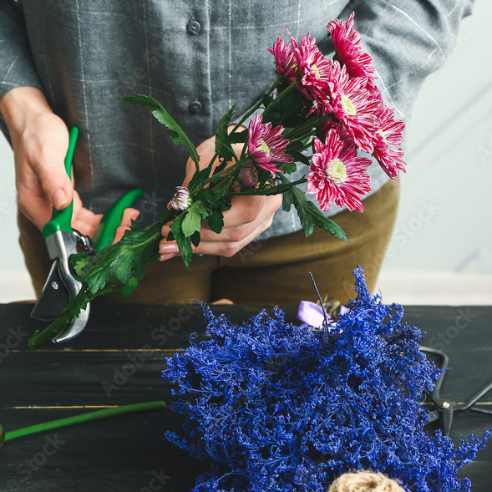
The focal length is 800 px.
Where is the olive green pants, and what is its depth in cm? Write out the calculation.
Position in the image: (258, 262)
Edge pixels: (34, 286), (385, 249)
Size in pixels = sqrt((385 - 34)**2 + (286 - 249)**2) = 353 px
True size ~ 38.5 cm
Distance from the camera = focal length * true size / size in pixels = 800 * 38.5 / 353 = 87.3 cm
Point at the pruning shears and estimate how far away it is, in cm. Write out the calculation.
Position in the image: (68, 248)
Edge pixels: (53, 342), (76, 128)
Size in pixels = sqrt((76 - 53)**2 + (342 - 128)**2) = 215 px
True size ~ 19.0 cm
Distance from the camera = focal length * true size / size in pixels = 800 * 19.0 / 215 = 70.7 cm
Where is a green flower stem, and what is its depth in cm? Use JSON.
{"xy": [69, 421], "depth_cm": 65.7}
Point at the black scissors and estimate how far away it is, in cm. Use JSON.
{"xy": [469, 405], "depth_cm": 68.7}
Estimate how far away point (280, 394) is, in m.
0.56
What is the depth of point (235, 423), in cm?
55.2
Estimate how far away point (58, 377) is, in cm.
71.6
